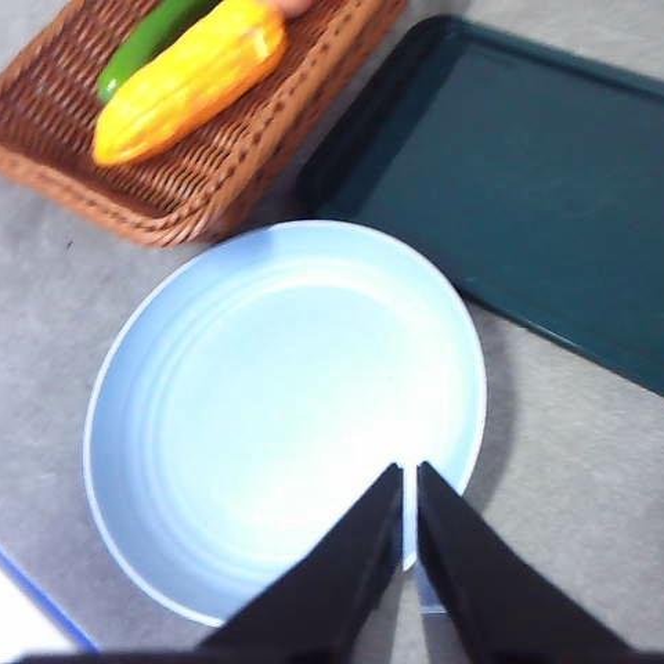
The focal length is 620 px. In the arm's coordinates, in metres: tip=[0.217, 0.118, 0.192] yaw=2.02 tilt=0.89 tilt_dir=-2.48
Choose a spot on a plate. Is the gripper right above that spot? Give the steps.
Plate: at (284, 414)
Spot straight below the gripper: (499, 580)
Offset right in the image ≈ -0.104 m
Offset up in the image ≈ 0.080 m
Image right, in the arm's axes = (cos(yaw), sin(yaw)) = (cos(2.02), sin(2.02)) = (-0.434, 0.901)
Image up, in the arm's axes = (-sin(yaw), cos(yaw)) = (-0.901, -0.434)
Move = offset right × image right + offset up × image up = -0.104 × (-0.434, 0.901) + 0.080 × (-0.901, -0.434) = (-0.027, -0.128) m
New position = tip + move = (0.217, 0.118) + (-0.027, -0.128) = (0.190, -0.010) m
Distance to move = √((-0.027)² + (-0.128)²) = 0.131 m
Lined up (within 0.02 m)? 0.131 ≥ 0.02, so no
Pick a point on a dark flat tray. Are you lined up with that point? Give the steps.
Dark flat tray: at (588, 209)
Spot straight below the gripper: (499, 580)
Offset right in the image ≈ 0.059 m
Offset up in the image ≈ 0.180 m
Image right, in the arm's axes = (cos(yaw), sin(yaw)) = (cos(2.02), sin(2.02)) = (-0.434, 0.901)
Image up, in the arm's axes = (-sin(yaw), cos(yaw)) = (-0.901, -0.434)
Move = offset right × image right + offset up × image up = 0.059 × (-0.434, 0.901) + 0.180 × (-0.901, -0.434) = (-0.188, -0.025) m
New position = tip + move = (0.217, 0.118) + (-0.188, -0.025) = (0.029, 0.093) m
Distance to move = √((-0.188)² + (-0.025)²) = 0.190 m
Lined up (within 0.02 m)? 0.190 ≥ 0.02, so no
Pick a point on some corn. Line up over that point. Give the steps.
Corn: at (187, 75)
Spot straight below the gripper: (499, 580)
Offset right in the image ≈ -0.156 m
Offset up in the image ≈ 0.266 m
Image right, in the arm's axes = (cos(yaw), sin(yaw)) = (cos(2.02), sin(2.02)) = (-0.434, 0.901)
Image up, in the arm's axes = (-sin(yaw), cos(yaw)) = (-0.901, -0.434)
Move = offset right × image right + offset up × image up = -0.156 × (-0.434, 0.901) + 0.266 × (-0.901, -0.434) = (-0.172, -0.256) m
New position = tip + move = (0.217, 0.118) + (-0.172, -0.256) = (0.045, -0.138) m
Distance to move = √((-0.172)² + (-0.256)²) = 0.308 m
Lined up to begin with (within 0.02 m)? 0.308 ≥ 0.02, so no
